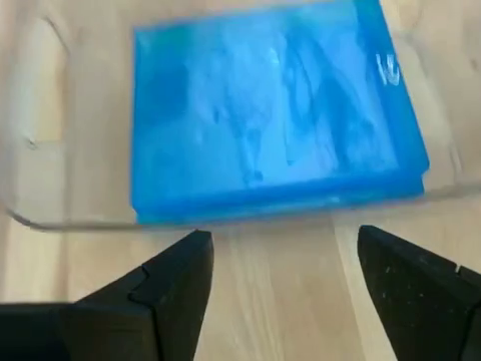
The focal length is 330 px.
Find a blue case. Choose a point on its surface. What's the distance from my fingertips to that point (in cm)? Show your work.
Where the fingertips would meet: pixel (288, 238), depth ≈ 10.9 cm
Blue case: pixel (276, 130), depth ≈ 19.2 cm
Ahead = object depth - fingertip depth = 19.2 - 10.9 = 8.3 cm
Right of the fingertips ≈ 0.1 cm
Down from the fingertips ≈ -4.8 cm
Straight-line distance = √(ahead² + right² + down²) = √(8.3² + 0.1² + (-4.8)²) = 9.6 cm
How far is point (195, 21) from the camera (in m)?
0.219
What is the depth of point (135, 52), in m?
0.217
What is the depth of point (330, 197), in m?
0.188
